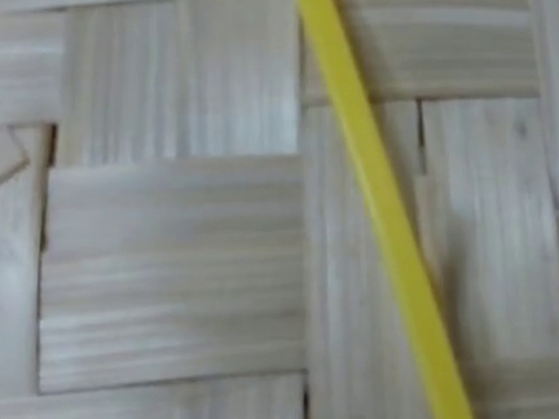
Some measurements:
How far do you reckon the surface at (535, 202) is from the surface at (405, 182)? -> 1.5 cm
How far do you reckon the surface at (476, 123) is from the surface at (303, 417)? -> 4.0 cm
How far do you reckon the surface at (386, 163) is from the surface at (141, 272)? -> 3.0 cm
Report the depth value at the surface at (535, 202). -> 13.6 cm
